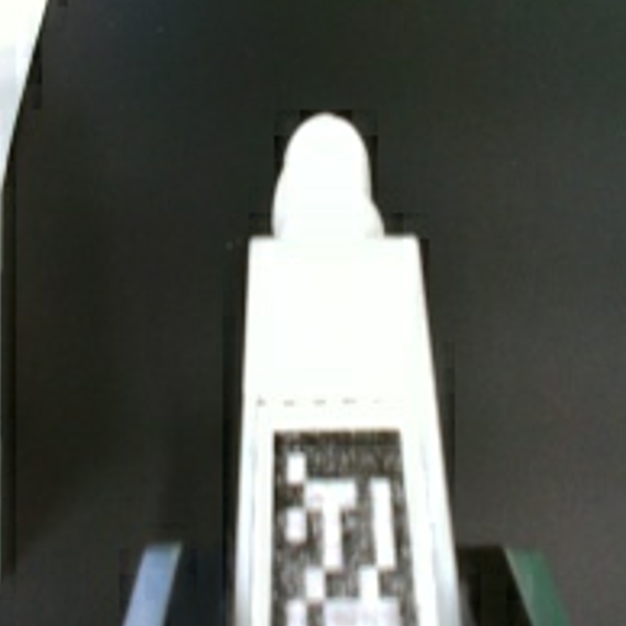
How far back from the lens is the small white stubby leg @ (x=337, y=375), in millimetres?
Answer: 72
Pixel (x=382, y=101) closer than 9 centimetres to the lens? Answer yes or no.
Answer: no
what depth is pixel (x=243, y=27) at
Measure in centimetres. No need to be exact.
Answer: 16
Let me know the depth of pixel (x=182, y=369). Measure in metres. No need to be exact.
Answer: 0.11
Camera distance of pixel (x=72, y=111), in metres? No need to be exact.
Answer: 0.14
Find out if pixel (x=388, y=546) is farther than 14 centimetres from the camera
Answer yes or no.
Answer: no
